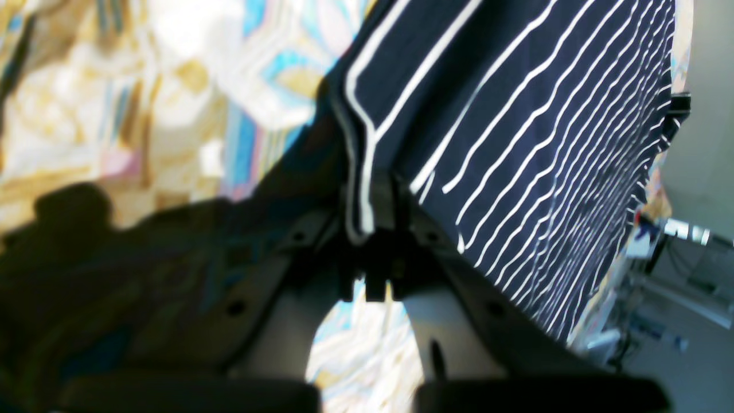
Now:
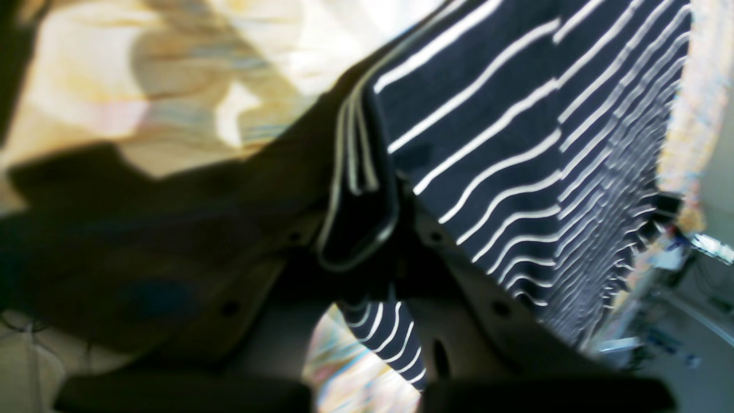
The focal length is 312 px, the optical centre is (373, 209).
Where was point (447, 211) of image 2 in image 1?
hidden
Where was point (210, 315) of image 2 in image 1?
on the gripper
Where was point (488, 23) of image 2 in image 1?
out of view
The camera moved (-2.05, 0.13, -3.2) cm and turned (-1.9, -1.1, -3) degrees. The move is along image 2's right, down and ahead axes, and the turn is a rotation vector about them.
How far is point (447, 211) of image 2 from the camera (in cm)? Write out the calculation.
Same point in image 1: hidden, so can't triangulate
Depth ≈ 16.1 cm
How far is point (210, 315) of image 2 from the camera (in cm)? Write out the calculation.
Same point in image 1: it moves with the camera, so can't triangulate
Depth ≈ 6.1 cm
